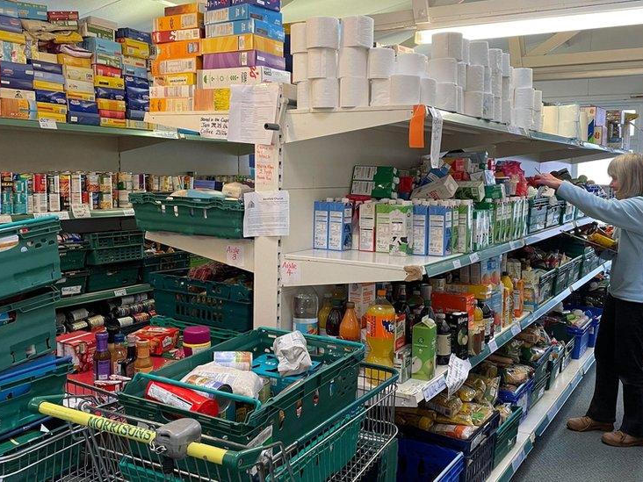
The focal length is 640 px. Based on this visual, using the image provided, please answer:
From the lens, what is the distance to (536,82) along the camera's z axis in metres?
8.79

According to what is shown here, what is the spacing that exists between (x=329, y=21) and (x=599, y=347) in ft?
10.2

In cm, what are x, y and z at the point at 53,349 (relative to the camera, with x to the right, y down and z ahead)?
(-84, 34, 203)

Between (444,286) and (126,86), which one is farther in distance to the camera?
(126,86)

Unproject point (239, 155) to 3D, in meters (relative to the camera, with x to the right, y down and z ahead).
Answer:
(-0.83, -0.86, 6.48)

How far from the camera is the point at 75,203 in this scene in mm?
4331

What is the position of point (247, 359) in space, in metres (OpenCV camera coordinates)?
(-0.24, 0.38, 2.07)

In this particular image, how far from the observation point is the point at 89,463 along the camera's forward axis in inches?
78.8

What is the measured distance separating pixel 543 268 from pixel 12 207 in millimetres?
3456

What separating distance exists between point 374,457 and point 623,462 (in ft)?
8.62

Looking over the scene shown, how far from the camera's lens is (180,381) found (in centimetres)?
184

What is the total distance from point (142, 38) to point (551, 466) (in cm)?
410

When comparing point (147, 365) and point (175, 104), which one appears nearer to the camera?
point (147, 365)

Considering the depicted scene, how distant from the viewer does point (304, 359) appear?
2.04 metres

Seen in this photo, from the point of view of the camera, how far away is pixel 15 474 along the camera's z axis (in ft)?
5.62

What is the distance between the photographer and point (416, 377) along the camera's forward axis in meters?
2.56

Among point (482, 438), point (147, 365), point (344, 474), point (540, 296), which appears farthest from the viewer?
point (540, 296)

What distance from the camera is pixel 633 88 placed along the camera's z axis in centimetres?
844

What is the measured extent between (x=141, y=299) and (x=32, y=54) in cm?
192

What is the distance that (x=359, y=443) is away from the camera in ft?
7.26

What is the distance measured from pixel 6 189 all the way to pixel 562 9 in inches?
144

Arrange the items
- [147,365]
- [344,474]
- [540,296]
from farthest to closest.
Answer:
1. [540,296]
2. [147,365]
3. [344,474]

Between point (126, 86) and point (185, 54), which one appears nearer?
point (185, 54)
